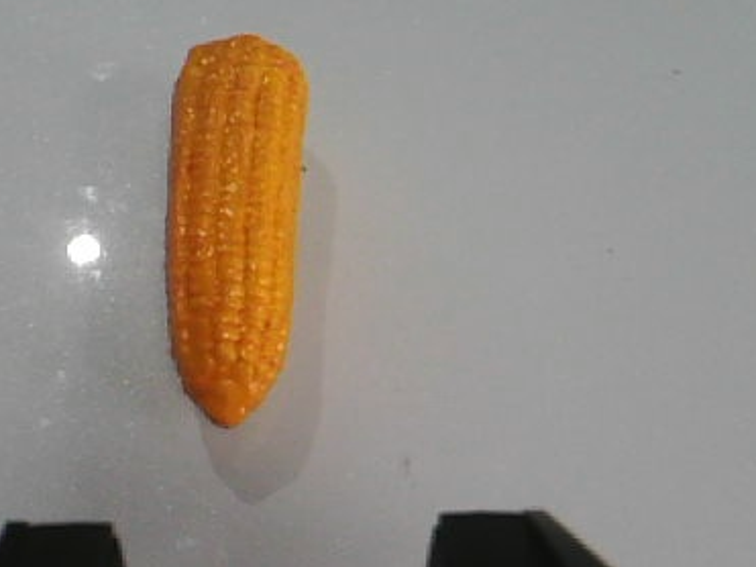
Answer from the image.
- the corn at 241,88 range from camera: 33cm
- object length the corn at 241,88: 13cm
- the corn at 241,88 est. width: 4cm
